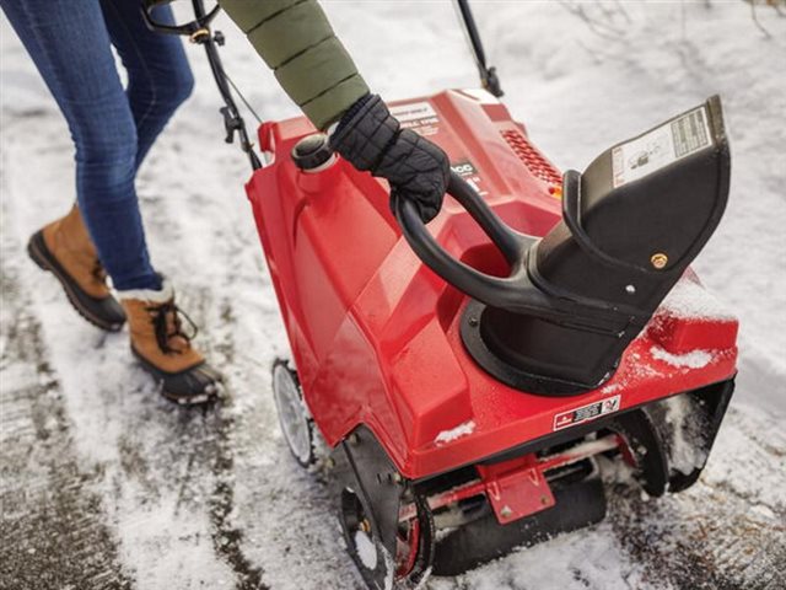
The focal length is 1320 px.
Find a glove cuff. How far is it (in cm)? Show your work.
Pixel: (365, 133)
Opposite edges: (350, 162), (381, 98)
Apparent size = √((381 − 350)² + (162 − 98)²) = 71 px
True size ≈ 9.1 cm
Distance = focal length × true size / apparent size = 1320 × 9.1 / 71 = 169.2 cm
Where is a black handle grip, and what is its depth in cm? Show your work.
Pixel: (517, 258)
Opposite edges: (394, 204), (615, 332)
Apparent size = √((615 − 394)² + (332 − 204)²) = 255 px
True size ≈ 33.2 cm
Distance = focal length × true size / apparent size = 1320 × 33.2 / 255 = 171.9 cm
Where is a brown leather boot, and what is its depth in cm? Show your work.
Pixel: (77, 269)
Opposite edges: (49, 224), (116, 331)
Apparent size = √((116 − 49)² + (331 − 224)²) = 126 px
True size ≈ 25.6 cm
Distance = focal length × true size / apparent size = 1320 × 25.6 / 126 = 268.2 cm
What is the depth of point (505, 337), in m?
1.849
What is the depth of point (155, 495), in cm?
232.9
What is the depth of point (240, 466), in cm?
238.4
